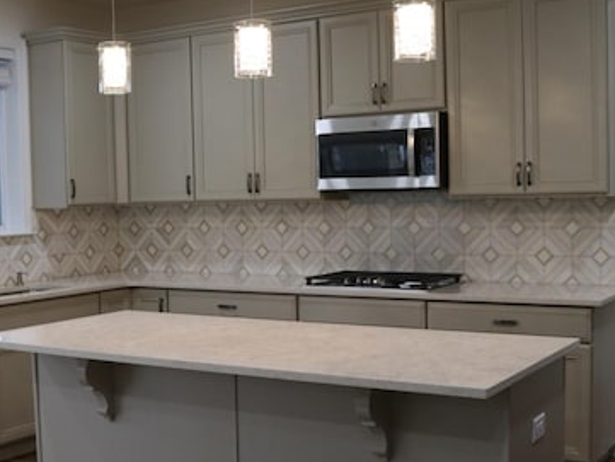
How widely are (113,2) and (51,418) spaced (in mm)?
3255

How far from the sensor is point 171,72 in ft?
19.2

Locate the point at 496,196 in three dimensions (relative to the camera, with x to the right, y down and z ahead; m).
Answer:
(0.97, -0.17, 5.03)

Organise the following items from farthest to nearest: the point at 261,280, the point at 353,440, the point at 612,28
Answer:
1. the point at 261,280
2. the point at 612,28
3. the point at 353,440

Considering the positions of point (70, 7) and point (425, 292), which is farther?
point (70, 7)

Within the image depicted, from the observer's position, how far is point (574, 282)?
5067 millimetres

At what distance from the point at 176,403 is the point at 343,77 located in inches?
98.9

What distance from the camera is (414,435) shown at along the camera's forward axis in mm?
2904

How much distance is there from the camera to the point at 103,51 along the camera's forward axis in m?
3.20

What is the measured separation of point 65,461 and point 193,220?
277 centimetres

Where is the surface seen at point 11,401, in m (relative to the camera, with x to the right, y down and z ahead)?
(-1.57, 0.90, 4.88)

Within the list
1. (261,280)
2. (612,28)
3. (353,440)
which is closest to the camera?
(353,440)

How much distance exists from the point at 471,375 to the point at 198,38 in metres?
3.66

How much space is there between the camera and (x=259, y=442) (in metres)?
3.15

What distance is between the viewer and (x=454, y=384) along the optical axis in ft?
8.29

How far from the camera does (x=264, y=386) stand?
314 cm

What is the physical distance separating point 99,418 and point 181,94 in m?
2.79

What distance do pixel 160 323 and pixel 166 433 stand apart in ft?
1.79

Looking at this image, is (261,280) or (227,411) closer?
(227,411)

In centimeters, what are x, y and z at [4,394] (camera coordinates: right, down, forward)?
(-159, 86, 484)

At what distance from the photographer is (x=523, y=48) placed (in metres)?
4.79

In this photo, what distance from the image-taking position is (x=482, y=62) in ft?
16.1
